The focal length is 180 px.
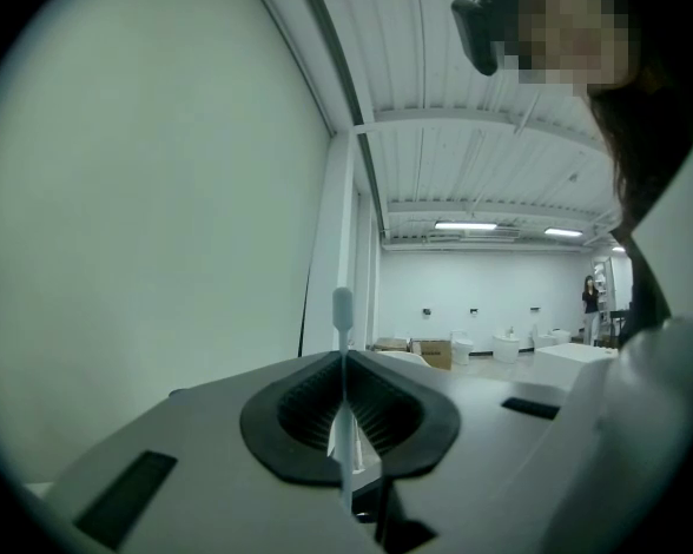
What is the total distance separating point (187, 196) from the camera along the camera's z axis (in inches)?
13.65

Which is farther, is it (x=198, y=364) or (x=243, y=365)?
(x=243, y=365)

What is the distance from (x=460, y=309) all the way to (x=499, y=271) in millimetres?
1232

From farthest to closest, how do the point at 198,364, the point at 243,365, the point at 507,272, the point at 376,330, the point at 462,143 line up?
1. the point at 507,272
2. the point at 376,330
3. the point at 462,143
4. the point at 243,365
5. the point at 198,364

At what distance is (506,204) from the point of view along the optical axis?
7.067 ft

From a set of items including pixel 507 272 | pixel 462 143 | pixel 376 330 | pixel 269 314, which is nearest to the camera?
pixel 269 314

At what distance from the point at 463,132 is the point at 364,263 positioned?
1.71 meters

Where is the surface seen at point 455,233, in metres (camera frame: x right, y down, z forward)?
(2.194, -0.857, 3.195)

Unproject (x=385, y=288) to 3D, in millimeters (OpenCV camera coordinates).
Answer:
(854, 245, 3790)

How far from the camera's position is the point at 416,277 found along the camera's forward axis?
3648 mm

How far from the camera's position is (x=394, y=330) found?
364.2 cm

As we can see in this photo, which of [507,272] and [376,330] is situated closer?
[376,330]

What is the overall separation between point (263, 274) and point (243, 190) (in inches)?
13.14

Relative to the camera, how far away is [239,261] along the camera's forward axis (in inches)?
22.28

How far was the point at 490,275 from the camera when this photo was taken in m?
3.22

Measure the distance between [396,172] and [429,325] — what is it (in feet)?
9.81

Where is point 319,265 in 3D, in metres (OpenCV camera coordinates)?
(-0.163, -0.069, 1.080)

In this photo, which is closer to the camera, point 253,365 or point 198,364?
point 198,364

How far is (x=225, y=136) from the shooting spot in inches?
16.03

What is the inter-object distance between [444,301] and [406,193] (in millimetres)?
2361

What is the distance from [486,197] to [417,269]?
192.6 cm

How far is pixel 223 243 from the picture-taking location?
1.610ft

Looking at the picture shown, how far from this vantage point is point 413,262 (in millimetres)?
3700
